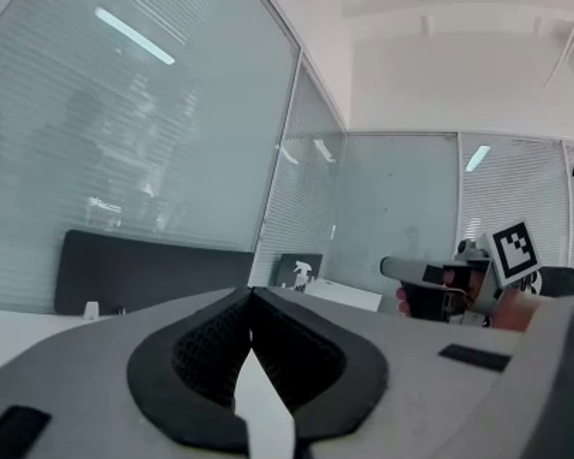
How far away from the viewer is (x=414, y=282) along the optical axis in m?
0.242

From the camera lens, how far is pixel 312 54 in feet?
4.315

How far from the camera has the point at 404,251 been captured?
1.958 m

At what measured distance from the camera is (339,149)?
2.107 m

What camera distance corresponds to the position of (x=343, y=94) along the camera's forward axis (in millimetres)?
2038

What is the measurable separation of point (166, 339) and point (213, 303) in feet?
0.103

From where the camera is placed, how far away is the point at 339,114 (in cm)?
195.8

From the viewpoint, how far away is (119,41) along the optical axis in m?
0.341

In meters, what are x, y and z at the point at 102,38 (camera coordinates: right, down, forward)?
(-0.494, -0.505, 0.299)

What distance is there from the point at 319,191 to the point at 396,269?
1566 millimetres

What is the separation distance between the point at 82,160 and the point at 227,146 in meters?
0.555

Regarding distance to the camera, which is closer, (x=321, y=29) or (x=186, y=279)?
(x=186, y=279)

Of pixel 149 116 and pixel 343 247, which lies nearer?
pixel 149 116

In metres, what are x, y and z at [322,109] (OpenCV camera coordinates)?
(0.329, -0.994, 1.630)

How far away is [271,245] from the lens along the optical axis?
1.274 metres

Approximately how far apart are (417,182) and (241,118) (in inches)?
72.52

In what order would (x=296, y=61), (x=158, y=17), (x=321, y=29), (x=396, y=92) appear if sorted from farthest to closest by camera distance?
(x=396, y=92)
(x=321, y=29)
(x=296, y=61)
(x=158, y=17)

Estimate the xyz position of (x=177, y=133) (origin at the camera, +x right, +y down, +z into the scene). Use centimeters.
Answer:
(-36.8, -31.8, 61.2)

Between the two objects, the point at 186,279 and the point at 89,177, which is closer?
the point at 89,177

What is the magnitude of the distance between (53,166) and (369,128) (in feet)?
8.434

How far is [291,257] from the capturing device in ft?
4.767

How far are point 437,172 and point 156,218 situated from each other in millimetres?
2328

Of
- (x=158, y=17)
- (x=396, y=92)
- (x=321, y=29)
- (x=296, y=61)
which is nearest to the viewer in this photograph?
(x=158, y=17)
